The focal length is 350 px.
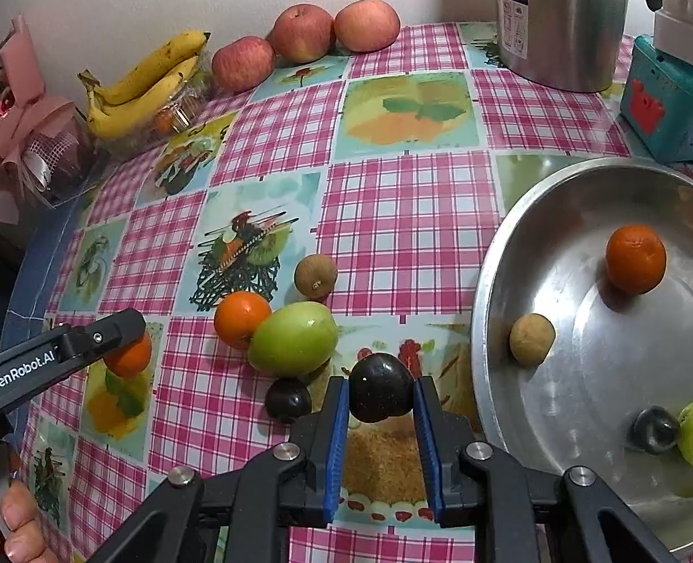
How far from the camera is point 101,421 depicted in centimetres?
23.7

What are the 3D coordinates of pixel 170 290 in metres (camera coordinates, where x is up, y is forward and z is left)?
(-0.006, 0.266, 0.150)

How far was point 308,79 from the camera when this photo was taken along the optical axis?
338 mm

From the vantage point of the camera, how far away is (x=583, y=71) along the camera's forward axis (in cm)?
21.0

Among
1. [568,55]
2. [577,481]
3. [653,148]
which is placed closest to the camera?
[577,481]

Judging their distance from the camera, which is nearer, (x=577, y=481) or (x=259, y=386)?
(x=577, y=481)

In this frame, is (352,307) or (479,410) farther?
(352,307)

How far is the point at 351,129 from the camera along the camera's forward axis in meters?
0.272

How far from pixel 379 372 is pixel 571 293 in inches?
5.16

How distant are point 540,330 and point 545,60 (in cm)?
24.7

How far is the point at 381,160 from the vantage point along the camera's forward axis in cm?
24.9

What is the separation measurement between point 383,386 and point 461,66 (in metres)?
0.316

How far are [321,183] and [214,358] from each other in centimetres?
15.1

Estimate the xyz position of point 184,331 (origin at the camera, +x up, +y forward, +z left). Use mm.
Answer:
(-37, 243, 126)

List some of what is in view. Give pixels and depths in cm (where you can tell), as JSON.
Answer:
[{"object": "teal box", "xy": [676, 107]}, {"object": "brown longan-like fruit", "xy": [531, 338], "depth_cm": 14.7}, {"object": "dark plum", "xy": [287, 400], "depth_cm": 17.5}, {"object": "steel bowl", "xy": [497, 272], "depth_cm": 15.6}, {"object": "pink bouquet", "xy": [14, 127]}]

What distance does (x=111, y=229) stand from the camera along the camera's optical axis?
34.5 cm

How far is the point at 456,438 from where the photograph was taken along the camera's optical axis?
0.078 meters

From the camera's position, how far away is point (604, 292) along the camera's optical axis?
0.161 m
